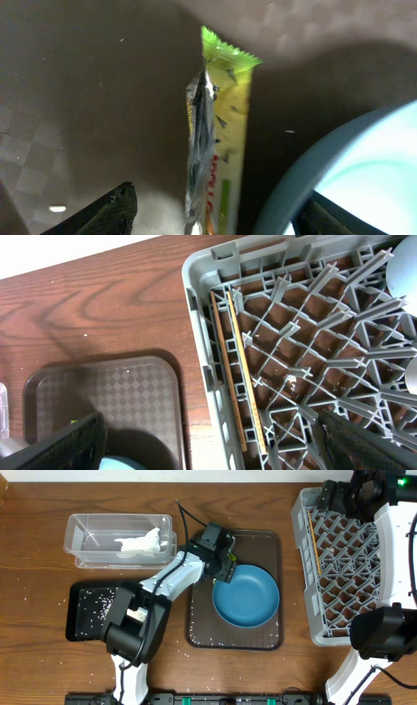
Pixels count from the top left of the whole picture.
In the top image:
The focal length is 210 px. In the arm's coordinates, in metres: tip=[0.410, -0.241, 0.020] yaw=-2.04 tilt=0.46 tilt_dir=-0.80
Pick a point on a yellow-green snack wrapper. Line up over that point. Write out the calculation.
Yellow-green snack wrapper: pixel (227, 131)
Going straight down, the gripper lands at: (202, 179)
Offset right in the picture ≈ 0.015 m
Offset up in the picture ≈ 0.026 m
Picture right, in the arm's axes = (cos(yaw), sin(yaw)) = (cos(-2.04), sin(-2.04)) = (-0.452, -0.892)
Picture up, in the arm's axes = (-sin(yaw), cos(yaw)) = (0.892, -0.452)
Move = offset right × picture right + offset up × picture up = 0.015 × (-0.452, -0.892) + 0.026 × (0.892, -0.452) = (0.016, -0.025) m
New position = tip + move = (0.410, -0.241) + (0.016, -0.025) = (0.426, -0.266) m
Distance to move = √(0.016² + (-0.025)²) = 0.030 m
Lined up already (within 0.02 m)? 0.030 ≥ 0.02, so no
